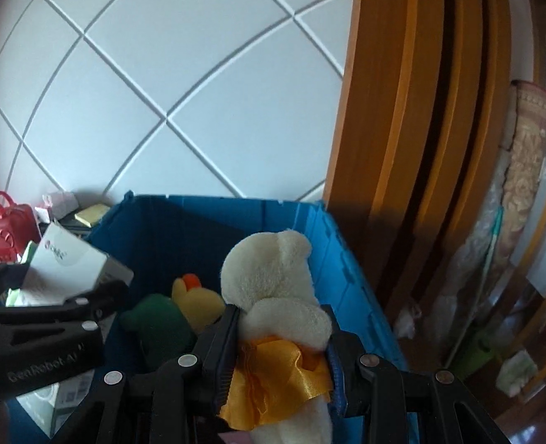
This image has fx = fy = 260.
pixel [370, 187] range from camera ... 609 millimeters
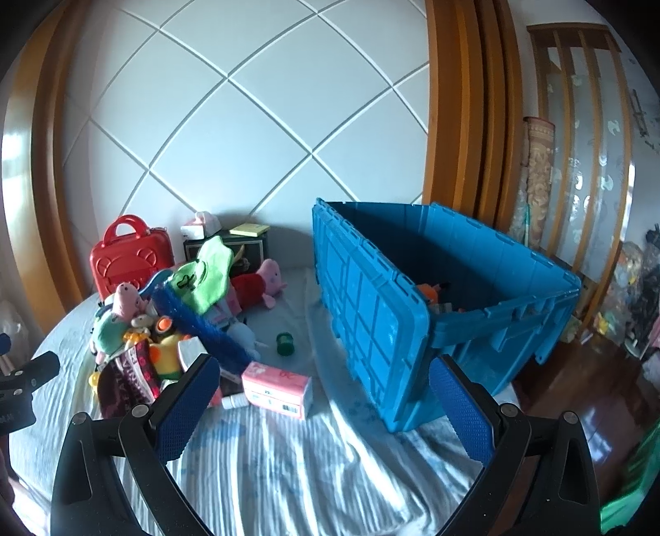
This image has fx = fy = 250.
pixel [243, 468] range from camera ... 320 millimeters
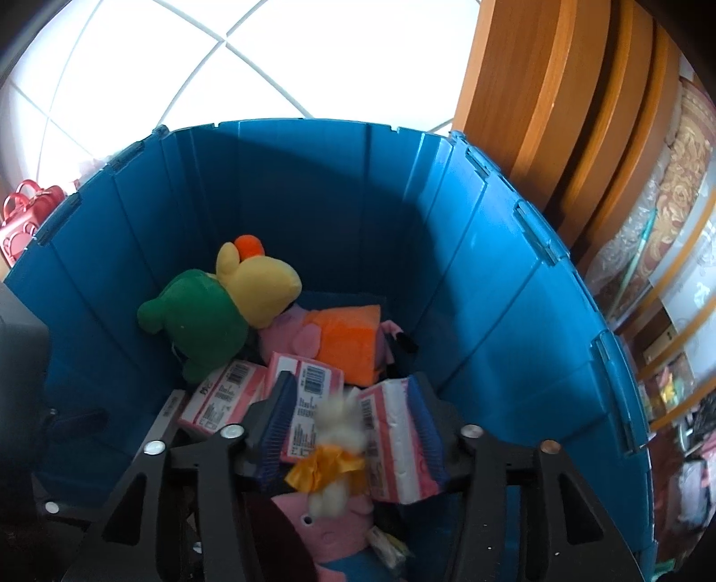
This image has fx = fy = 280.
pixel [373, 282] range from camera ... 420 millimeters
